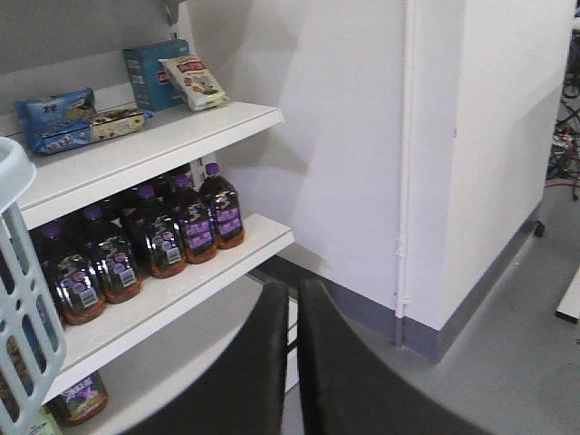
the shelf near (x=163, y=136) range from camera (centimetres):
89.2
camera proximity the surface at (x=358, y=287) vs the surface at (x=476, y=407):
surface at (x=476, y=407)
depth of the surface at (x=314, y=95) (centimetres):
114.0
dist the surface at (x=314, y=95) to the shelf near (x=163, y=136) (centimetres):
42.5
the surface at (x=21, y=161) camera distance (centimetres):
24.3
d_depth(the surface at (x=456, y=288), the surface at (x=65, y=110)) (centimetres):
15.4
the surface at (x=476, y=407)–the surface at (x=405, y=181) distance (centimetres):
58.2
